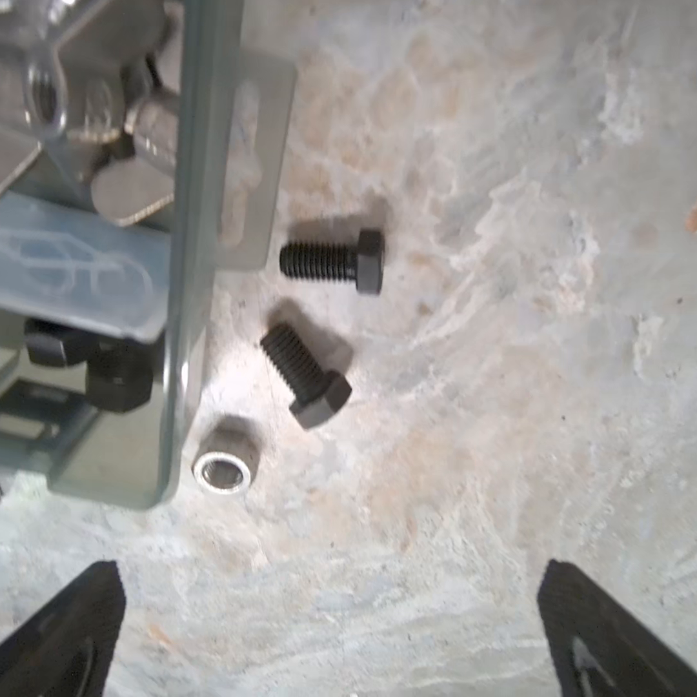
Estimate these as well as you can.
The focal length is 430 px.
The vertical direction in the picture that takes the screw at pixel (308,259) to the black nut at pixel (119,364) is down.
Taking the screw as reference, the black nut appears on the left side in the photo.
